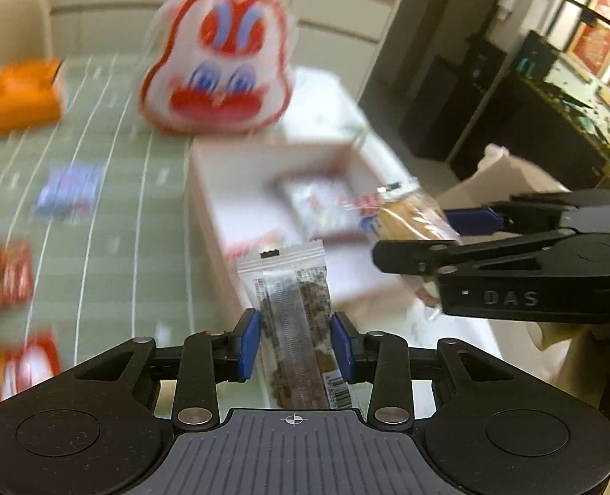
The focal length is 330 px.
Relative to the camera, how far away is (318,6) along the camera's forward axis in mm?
1074

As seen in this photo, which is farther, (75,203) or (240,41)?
(240,41)

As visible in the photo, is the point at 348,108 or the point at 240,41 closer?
the point at 240,41

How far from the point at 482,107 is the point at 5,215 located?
8.199ft

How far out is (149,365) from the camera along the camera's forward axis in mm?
80

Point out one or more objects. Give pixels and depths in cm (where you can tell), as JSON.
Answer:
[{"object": "pink box", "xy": [211, 211], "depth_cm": 26.4}, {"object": "clear-wrapped brown snack bar", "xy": [291, 300]}]

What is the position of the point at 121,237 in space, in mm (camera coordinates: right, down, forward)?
(-181, -9, 295)

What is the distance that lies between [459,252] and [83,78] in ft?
2.094

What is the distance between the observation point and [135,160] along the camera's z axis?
36.7cm

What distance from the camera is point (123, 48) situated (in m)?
1.016

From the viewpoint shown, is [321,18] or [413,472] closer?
[413,472]

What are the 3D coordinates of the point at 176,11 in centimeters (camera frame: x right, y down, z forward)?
(-14.7, -27.4, 29.6)

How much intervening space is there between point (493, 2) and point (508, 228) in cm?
343.0

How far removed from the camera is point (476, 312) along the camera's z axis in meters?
0.125

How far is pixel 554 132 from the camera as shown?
147.1cm

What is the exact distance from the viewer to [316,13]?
110.1 cm

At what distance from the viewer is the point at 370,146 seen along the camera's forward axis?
51.5cm

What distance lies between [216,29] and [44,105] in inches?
10.75
